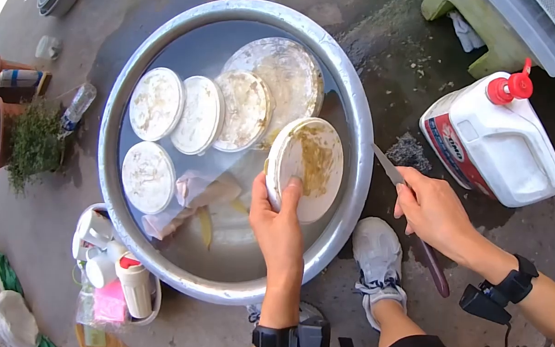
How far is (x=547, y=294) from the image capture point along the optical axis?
0.175m

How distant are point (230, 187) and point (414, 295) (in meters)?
0.476

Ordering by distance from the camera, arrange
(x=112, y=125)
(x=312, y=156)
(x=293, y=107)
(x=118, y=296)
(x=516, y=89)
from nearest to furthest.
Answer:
(x=516, y=89)
(x=312, y=156)
(x=293, y=107)
(x=112, y=125)
(x=118, y=296)

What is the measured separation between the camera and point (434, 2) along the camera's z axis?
41.1 centimetres

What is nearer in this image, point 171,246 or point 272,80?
point 272,80

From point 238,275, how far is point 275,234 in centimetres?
33.2

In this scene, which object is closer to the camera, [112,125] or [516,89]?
[516,89]

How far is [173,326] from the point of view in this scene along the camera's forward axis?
0.731 metres

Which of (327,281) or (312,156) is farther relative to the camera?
(327,281)

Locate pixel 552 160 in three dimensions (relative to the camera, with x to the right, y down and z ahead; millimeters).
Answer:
(314, -31, 215)

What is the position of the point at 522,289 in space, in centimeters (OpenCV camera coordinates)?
(25.1, 11.5, 19.2)

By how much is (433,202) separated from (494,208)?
1.162 feet

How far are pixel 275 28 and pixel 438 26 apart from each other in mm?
341

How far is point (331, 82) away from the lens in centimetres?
43.4

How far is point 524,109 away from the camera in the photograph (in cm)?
23.9

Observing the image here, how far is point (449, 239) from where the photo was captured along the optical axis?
250 mm

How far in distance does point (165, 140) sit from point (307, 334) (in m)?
0.435

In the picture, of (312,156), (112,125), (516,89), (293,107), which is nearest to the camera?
(516,89)

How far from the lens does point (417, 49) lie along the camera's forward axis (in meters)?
0.500

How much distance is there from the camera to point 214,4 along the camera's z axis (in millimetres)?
443

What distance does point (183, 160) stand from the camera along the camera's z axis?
1.737ft

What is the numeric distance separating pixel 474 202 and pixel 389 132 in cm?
23.6

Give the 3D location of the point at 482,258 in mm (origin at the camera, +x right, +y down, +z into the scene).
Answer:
(211, 84, 228)
